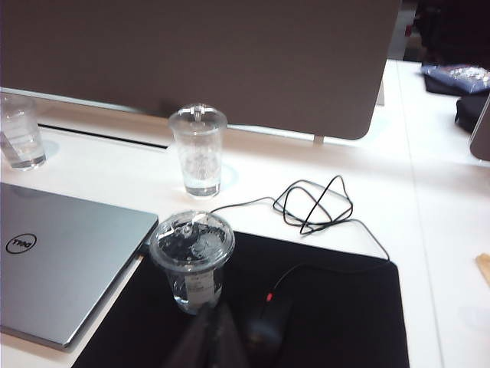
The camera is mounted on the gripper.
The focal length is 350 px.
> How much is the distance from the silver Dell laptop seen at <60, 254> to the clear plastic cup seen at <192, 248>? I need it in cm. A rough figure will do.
23 cm
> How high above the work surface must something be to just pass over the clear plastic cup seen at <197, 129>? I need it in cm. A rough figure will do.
15 cm
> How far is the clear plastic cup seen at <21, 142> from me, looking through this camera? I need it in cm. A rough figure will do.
65 cm
